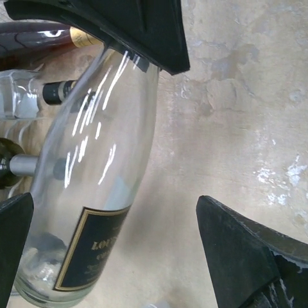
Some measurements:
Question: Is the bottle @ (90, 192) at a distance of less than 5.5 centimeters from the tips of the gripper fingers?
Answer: Yes.

